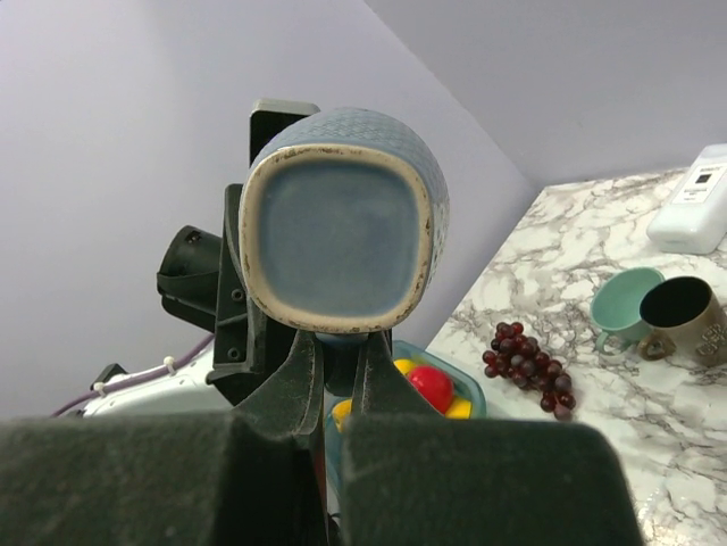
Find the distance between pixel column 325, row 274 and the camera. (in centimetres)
About 10.3 centimetres.
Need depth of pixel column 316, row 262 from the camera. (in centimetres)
About 10.2 centimetres.
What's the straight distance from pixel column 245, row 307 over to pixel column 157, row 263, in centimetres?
About 58.2 centimetres.
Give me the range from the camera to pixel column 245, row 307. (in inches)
About 9.5 inches.
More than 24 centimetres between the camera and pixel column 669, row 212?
Yes.
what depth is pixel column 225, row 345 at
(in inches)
About 9.3 inches.
